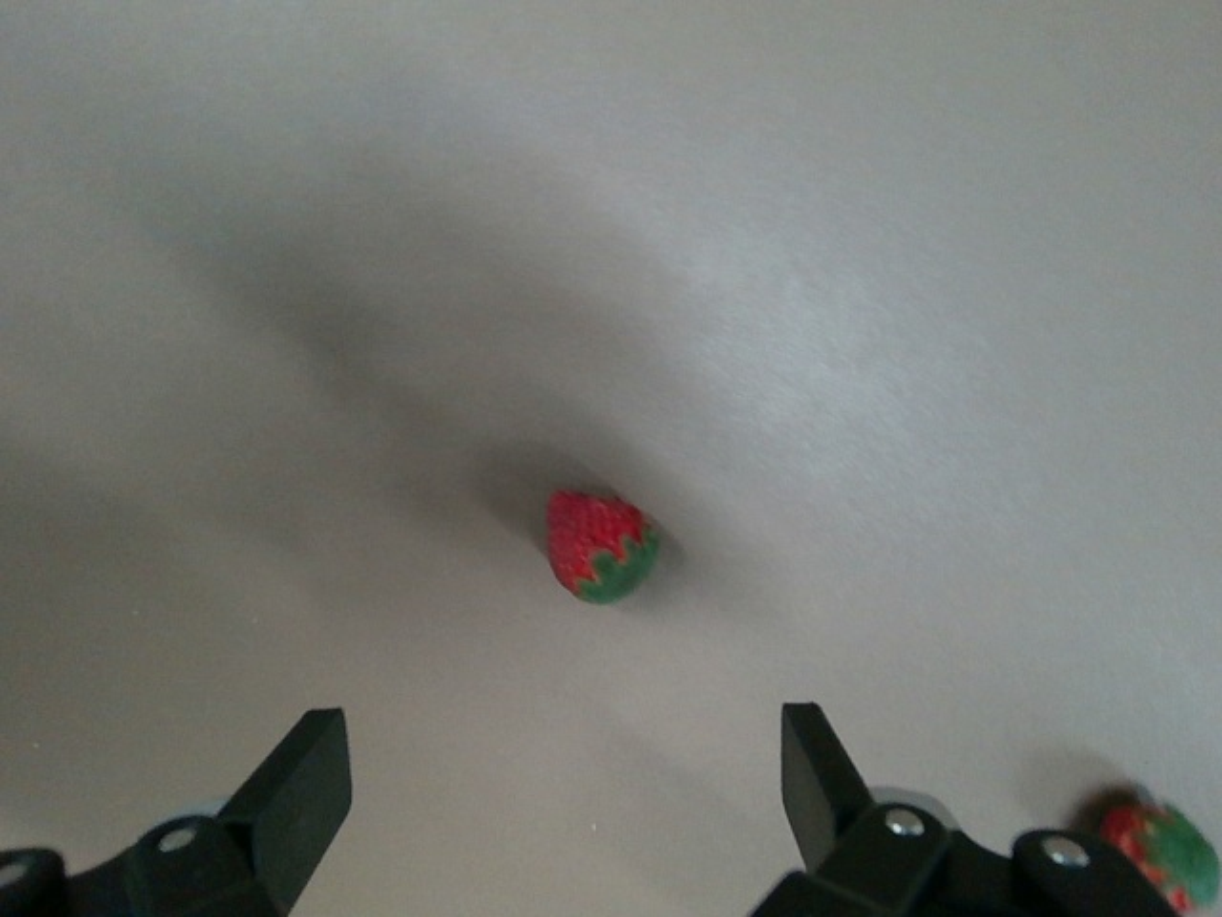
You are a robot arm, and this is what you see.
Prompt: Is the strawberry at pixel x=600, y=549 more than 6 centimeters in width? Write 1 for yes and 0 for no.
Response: 0

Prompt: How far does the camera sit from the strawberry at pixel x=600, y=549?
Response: The depth of the strawberry at pixel x=600, y=549 is 21.1 centimeters.

